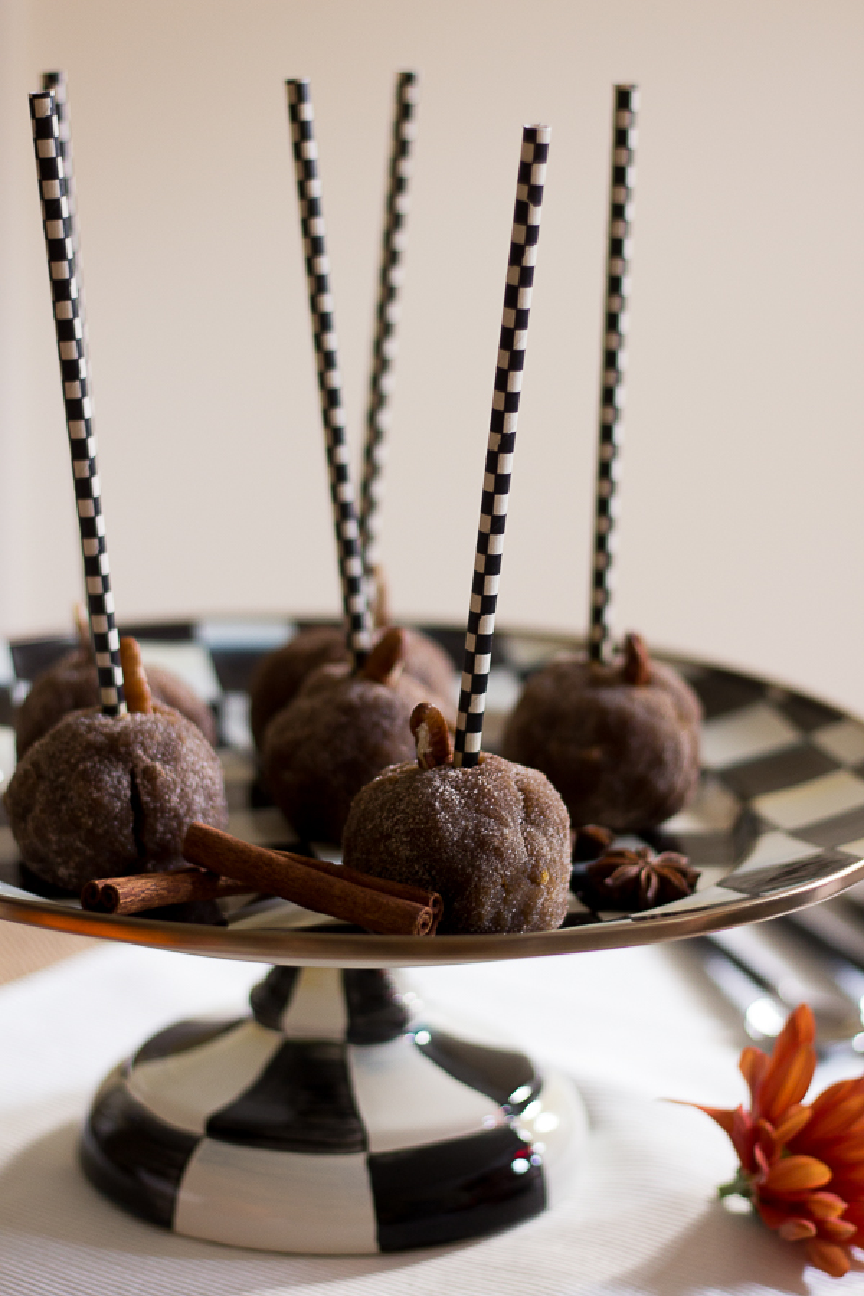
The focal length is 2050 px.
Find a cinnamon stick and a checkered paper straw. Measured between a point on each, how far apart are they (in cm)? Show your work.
Cinnamon stick: pixel (316, 884), depth ~ 46.4 cm
Checkered paper straw: pixel (501, 441), depth ~ 46.0 cm
Gap in the image plane ~ 10.8 cm
Depth gap = 46.4 - 46.0 = 0.4 cm
Total distance = sqrt(gap in the image plane**2 + depth gap**2) = sqrt(10.8**2 + 0.4**2) = 10.8 cm
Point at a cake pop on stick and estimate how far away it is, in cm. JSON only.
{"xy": [475, 789], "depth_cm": 46.3}
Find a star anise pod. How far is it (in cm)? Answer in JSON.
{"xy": [635, 879], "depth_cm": 50.1}
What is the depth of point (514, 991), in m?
0.64
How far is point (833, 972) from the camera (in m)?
0.63
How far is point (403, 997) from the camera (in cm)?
54.6
